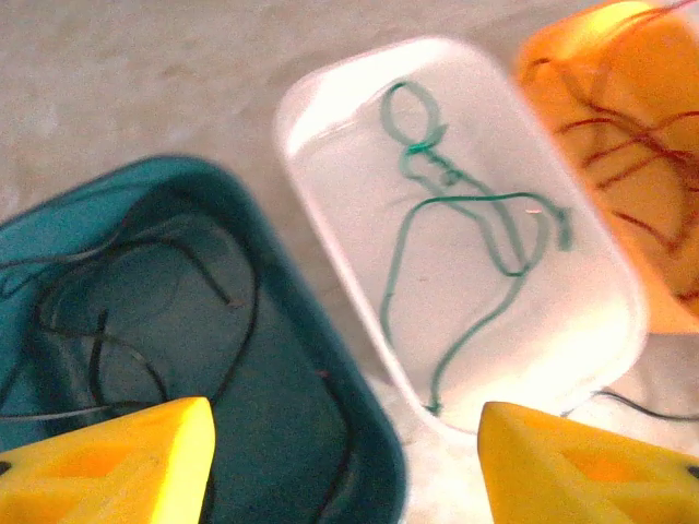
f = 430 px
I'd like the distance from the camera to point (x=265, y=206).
Roughly 0.310 m
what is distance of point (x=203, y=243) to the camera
Roughly 0.292 m
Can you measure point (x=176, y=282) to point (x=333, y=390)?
Roughly 0.125 m
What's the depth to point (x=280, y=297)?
Roughly 0.281 m
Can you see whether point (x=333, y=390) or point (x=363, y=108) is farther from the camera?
Point (x=363, y=108)
